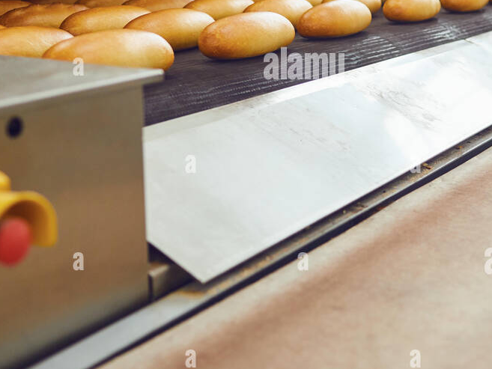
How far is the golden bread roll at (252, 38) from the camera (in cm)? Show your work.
Endpoints: (197, 45), (294, 26)
Physical span ≈ 19.5 cm
Span in pixels = √((294 − 197)² + (45 − 26)²) = 99 px
Focal length ≈ 770 px
Depth = focal length × physical span / span in pixels = 770 × 19.5 / 99 = 151.7 cm
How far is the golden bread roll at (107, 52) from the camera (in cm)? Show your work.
Endpoints: (46, 50), (174, 60)
Physical span ≈ 20.7 cm
Span in pixels = √((174 − 46)² + (60 − 50)²) = 128 px
Depth = focal length × physical span / span in pixels = 770 × 20.7 / 128 = 124.5 cm
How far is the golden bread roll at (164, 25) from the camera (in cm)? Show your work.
Endpoints: (135, 18), (197, 45)
Physical span ≈ 13.8 cm
Span in pixels = √((197 − 135)² + (45 − 18)²) = 68 px
Depth = focal length × physical span / span in pixels = 770 × 13.8 / 68 = 156.3 cm
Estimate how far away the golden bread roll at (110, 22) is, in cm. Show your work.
Endpoints: (59, 25), (149, 11)
Physical span ≈ 18.1 cm
Span in pixels = √((149 − 59)² + (25 − 11)²) = 91 px
Depth = focal length × physical span / span in pixels = 770 × 18.1 / 91 = 153.2 cm
